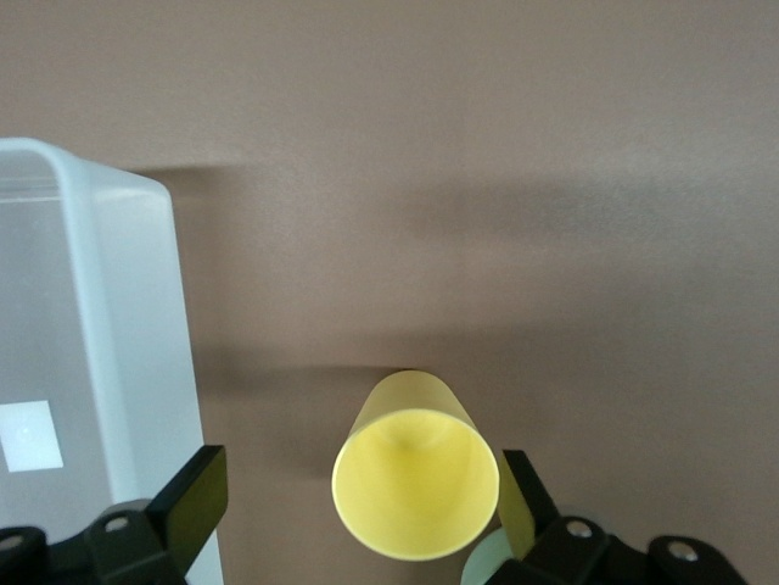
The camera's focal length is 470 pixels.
Query: Is the gripper going to be short of the small white label located at [28, 438] even after moving 7.2cm in the direction it points? Yes or no?
Result: yes
Query: From the tips of the fingers, how far is it to the yellow cup located at [415, 472]?
Result: roughly 12.9cm
Query: Does the small white label located at [28, 438] lie left or right of the jaws?
Result: left
